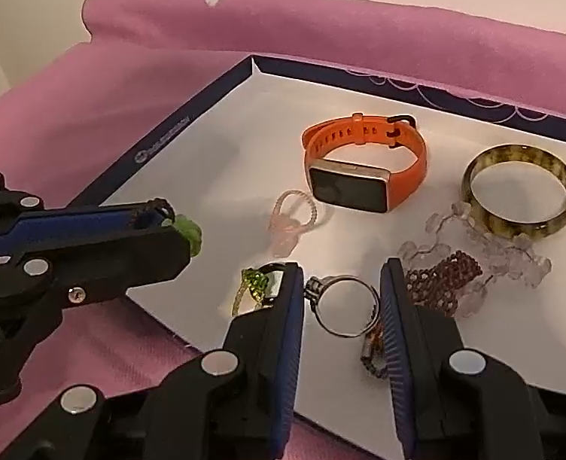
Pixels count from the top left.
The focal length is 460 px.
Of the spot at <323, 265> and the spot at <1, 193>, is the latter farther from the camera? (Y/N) N
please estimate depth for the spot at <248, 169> That's 27 cm.
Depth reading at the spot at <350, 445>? That's 15 cm.
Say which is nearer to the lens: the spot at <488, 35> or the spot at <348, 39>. The spot at <488, 35>.
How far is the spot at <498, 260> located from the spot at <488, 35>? Best guess: 16 cm.
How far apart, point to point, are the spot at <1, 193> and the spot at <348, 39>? 27 cm or so.
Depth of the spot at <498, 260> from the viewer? Its depth is about 19 cm.
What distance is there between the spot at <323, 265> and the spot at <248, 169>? Somewhere around 9 cm.
